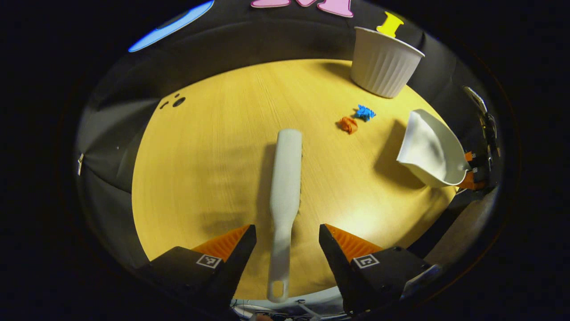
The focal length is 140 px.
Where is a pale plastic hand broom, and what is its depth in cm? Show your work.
Location: (285, 187)
Edges: (271, 214), (296, 216)
Size in pixels = sqrt((296 - 271)^2 + (216 - 214)^2) = 25 px
True size: about 2.4 cm
Depth = focal length * true size / size in pixels = 140 * 2.4 / 25 = 13.4 cm
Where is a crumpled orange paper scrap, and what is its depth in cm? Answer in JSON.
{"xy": [348, 124], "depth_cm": 21.8}
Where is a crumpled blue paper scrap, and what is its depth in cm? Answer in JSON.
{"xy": [365, 113], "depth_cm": 22.9}
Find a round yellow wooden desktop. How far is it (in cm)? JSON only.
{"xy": [209, 156], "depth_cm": 21.7}
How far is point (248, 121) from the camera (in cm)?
24.4
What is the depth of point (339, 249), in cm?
8.6
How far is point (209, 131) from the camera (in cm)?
23.9
